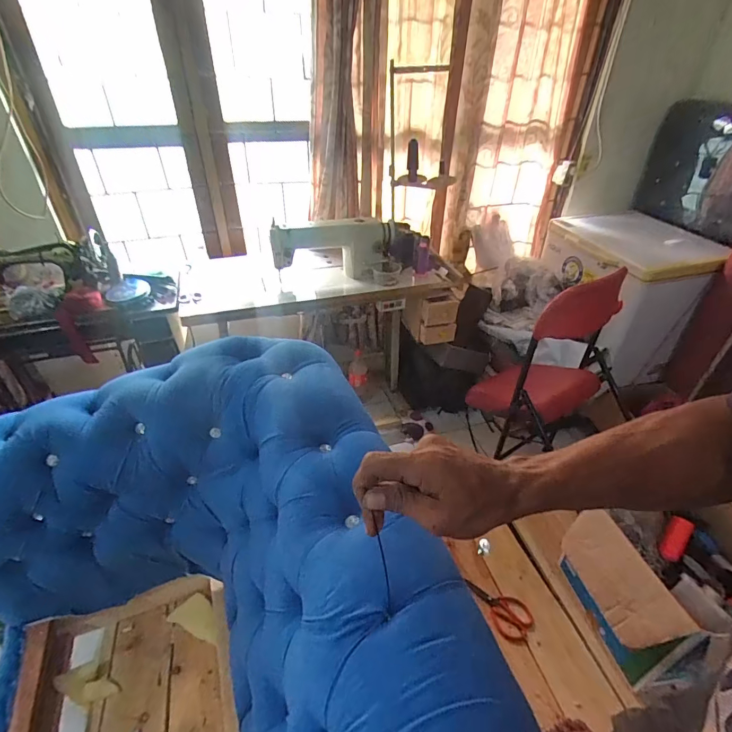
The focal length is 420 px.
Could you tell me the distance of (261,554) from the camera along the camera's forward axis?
703mm

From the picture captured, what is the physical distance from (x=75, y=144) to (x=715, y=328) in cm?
247.6

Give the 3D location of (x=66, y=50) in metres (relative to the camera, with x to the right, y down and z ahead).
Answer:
(-0.895, -0.942, 1.258)

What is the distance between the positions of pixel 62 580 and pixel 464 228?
1.91 metres

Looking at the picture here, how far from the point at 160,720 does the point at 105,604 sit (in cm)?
30.1

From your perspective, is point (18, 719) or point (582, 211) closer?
point (18, 719)

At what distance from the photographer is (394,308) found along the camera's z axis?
1634 mm

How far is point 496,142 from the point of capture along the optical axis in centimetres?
176.9

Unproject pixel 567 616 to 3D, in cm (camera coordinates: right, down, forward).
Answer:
(55.8, 69.4, 116.9)

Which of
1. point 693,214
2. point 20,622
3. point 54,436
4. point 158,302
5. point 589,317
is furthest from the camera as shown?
point 693,214

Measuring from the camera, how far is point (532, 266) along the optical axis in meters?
1.84

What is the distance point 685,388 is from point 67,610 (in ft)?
7.71

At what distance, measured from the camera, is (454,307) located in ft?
5.41

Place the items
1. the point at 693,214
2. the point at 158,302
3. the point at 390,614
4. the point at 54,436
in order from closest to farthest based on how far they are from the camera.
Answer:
the point at 390,614
the point at 54,436
the point at 158,302
the point at 693,214

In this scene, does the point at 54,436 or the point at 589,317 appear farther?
the point at 589,317

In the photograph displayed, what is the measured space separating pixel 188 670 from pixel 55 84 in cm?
173.0

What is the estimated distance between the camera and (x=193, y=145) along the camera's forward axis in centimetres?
152.5

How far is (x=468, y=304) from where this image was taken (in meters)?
1.88

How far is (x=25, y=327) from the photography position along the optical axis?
1286mm

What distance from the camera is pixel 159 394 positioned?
2.726 feet

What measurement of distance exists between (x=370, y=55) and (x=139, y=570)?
5.723ft

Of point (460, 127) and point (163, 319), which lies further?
point (460, 127)

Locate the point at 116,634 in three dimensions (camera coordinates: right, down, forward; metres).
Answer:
(-0.661, 0.713, 1.119)
